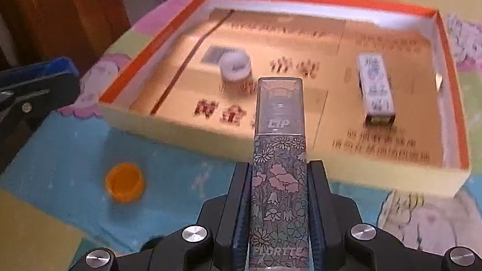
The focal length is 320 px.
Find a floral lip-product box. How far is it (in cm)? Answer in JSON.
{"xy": [280, 249], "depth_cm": 9.0}
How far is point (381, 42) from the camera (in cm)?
34.0
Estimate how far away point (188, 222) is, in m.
0.20
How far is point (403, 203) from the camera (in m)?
0.20
